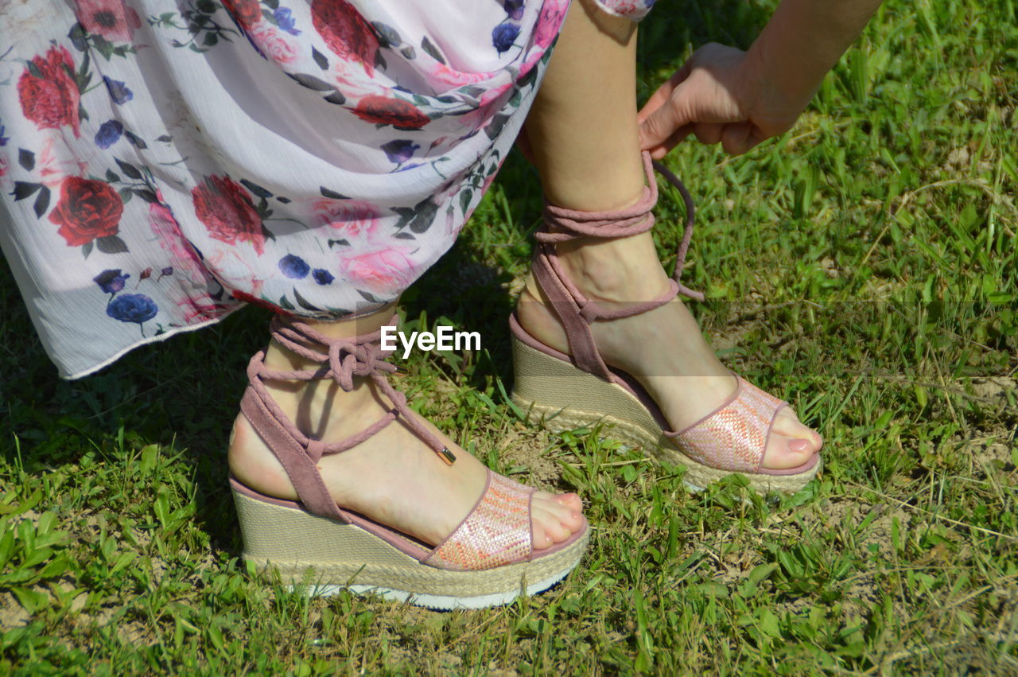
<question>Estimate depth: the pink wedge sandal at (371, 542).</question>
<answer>Roughly 88.4cm from the viewpoint.</answer>
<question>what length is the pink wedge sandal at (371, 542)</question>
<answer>close to 23.0cm</answer>
